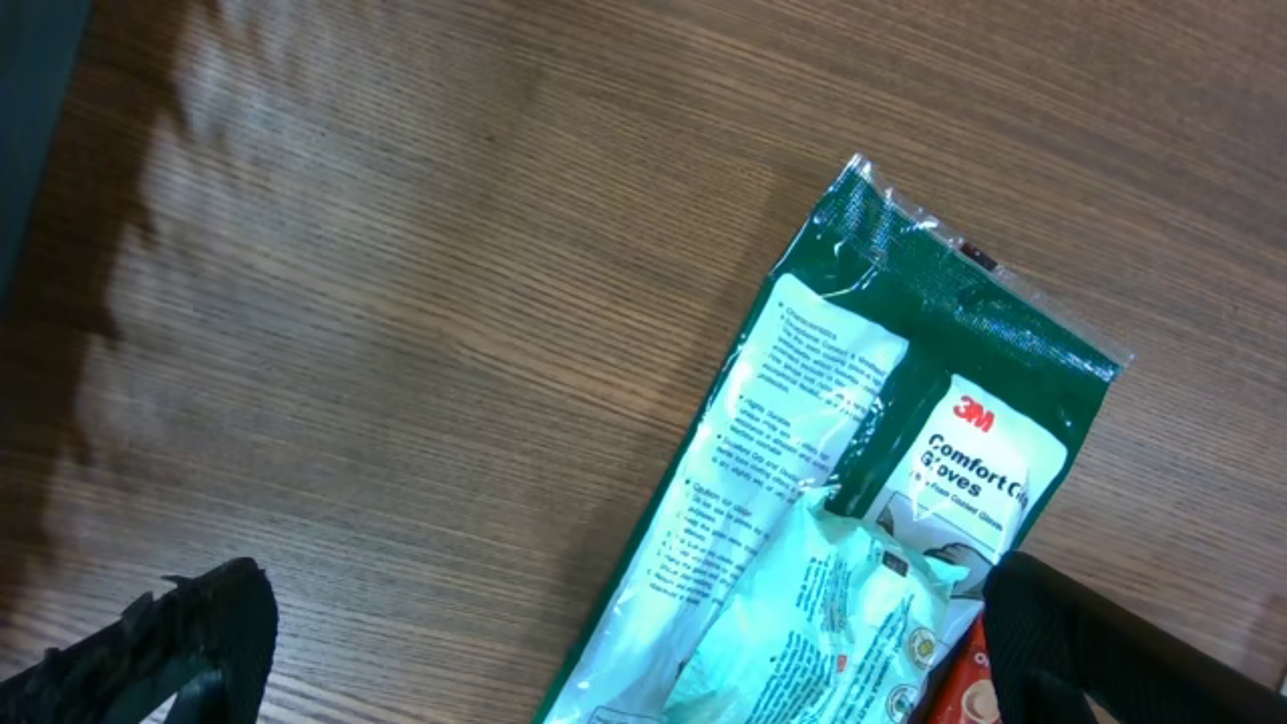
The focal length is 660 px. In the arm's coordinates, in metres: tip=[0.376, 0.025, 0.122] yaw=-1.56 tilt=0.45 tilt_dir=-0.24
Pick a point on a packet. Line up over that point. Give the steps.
Packet: at (899, 348)
Spot straight below the gripper: (594, 450)
Gap right in the picture ~ 0.105 m
Gap up in the picture ~ 0.037 m
Picture right, in the arm's axes = (cos(yaw), sin(yaw)) = (cos(-1.56), sin(-1.56)) = (0.011, -1.000)
Picture up, in the arm's axes = (-sin(yaw), cos(yaw)) = (1.000, 0.011)
Move = gap right * picture right + gap up * picture up = 0.105 * (0.011, -1.000) + 0.037 * (1.000, 0.011) = (0.038, -0.105) m
Target = tip + move = (0.376, 0.025) + (0.038, -0.105) = (0.414, -0.080) m
Distance to move = sqrt(0.038**2 + (-0.105)**2) = 0.112 m
Lined up before moving (within 0.02 m)? 0.112 >= 0.02, so no
